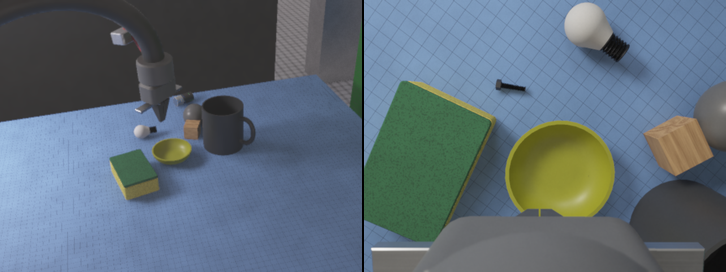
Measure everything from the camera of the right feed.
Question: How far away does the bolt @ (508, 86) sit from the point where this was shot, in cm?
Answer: Around 25.8 cm

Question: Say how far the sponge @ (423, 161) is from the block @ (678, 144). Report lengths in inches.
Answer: Around 7.6 in

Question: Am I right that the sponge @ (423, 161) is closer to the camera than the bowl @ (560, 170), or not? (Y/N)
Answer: Y

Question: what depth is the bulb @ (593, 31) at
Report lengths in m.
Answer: Around 0.230 m

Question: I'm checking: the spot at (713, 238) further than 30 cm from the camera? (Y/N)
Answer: N

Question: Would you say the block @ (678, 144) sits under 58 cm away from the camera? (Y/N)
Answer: Y

